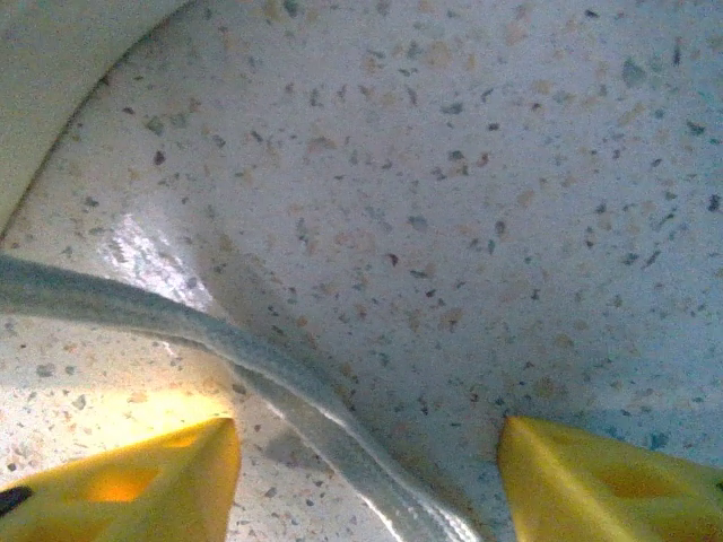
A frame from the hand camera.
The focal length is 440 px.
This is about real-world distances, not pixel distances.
direct distance the spot at x=589, y=489–the spot at x=15, y=369: 11.2 centimeters
d(the spot at x=322, y=382, the spot at x=555, y=206): 5.6 centimeters
the spot at x=371, y=188 camera distance: 8.1 centimeters
line length the spot at x=371, y=188 to the spot at x=226, y=27: 3.7 centimeters
